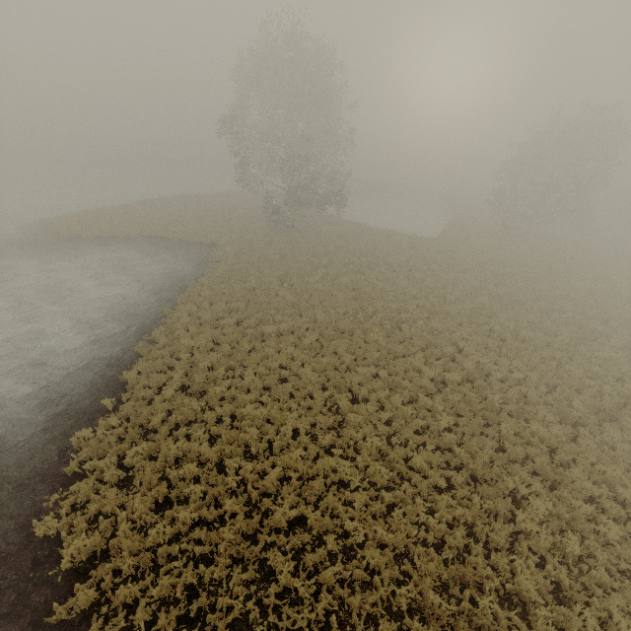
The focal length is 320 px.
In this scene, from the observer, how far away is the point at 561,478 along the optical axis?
1059 centimetres

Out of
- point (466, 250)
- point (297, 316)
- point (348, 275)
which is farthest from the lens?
point (466, 250)

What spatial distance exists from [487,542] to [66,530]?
1180cm

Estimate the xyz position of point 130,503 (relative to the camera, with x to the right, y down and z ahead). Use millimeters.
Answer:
(-5402, 5488, 9219)

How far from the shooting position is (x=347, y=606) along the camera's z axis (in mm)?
7727

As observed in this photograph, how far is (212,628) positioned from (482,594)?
674cm

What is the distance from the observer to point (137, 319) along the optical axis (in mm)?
18016

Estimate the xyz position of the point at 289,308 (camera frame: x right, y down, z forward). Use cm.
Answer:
(-165, -47, 1991)

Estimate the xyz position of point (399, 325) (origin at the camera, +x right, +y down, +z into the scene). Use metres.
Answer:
(5.16, 0.63, 19.31)

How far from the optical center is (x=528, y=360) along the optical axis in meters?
16.6

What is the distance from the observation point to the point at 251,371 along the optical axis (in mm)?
14188

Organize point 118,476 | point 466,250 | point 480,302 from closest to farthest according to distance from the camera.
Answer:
point 118,476 → point 480,302 → point 466,250

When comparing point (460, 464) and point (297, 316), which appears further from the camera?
point (297, 316)

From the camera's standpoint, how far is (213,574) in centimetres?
808

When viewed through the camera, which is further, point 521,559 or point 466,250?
point 466,250

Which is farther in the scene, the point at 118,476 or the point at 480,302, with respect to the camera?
the point at 480,302

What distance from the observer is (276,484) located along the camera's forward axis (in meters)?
10.1

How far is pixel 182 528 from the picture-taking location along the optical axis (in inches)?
343

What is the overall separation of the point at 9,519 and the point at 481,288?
2814 centimetres

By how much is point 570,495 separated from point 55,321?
24339 mm
